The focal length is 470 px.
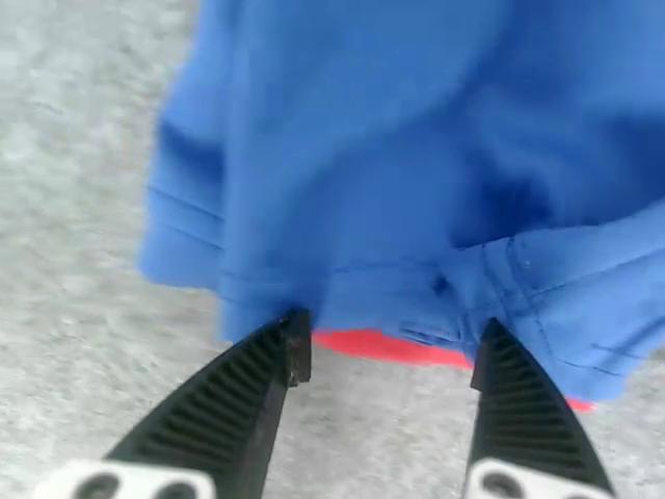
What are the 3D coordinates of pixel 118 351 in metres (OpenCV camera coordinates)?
(-0.096, 0.044, 0.201)

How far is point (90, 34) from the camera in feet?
0.473

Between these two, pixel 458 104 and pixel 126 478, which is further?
pixel 458 104

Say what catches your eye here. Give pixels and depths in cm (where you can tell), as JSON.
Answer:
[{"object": "red shirt", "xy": [390, 350], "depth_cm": 16.6}, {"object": "blue shirt", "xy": [396, 156]}]

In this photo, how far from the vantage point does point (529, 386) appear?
0.323ft

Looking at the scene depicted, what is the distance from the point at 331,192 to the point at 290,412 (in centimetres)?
11.5

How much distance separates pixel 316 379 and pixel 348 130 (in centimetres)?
11.5

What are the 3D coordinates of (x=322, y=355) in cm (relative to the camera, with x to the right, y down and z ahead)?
(-0.8, 4.4, 19.6)

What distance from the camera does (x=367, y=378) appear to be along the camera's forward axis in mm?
199

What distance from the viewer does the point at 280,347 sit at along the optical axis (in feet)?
0.384

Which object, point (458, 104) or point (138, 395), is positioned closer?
point (458, 104)

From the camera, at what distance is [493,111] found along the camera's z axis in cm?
12.8

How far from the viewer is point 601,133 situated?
0.423ft

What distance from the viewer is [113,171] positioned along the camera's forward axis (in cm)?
16.4

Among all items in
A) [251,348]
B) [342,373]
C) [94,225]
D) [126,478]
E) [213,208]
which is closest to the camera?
[126,478]

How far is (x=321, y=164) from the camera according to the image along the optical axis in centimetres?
12.8

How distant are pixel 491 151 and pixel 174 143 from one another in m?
0.089
